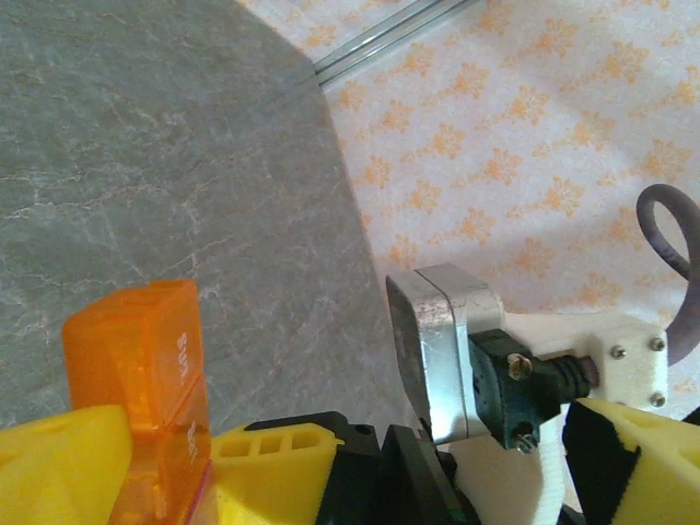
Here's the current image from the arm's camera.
> Farther one, pixel (415, 209) or pixel (547, 348)? Tell me briefly.
Pixel (415, 209), I'd say.
> I want the one farther from the camera, pixel (545, 480) or pixel (225, 412). Answer in a sentence.
That would be pixel (225, 412).
> distance pixel (547, 348) and pixel (371, 125)
Tell me briefly.
Just about 67.6cm.
> Nearer to camera: pixel (70, 219), or pixel (331, 207)? Answer in a sentence.
Pixel (70, 219) is in front.
> Estimate the true distance between pixel (545, 480) and pixel (225, 412). Answer in a sentence.
That's roughly 26.3cm.
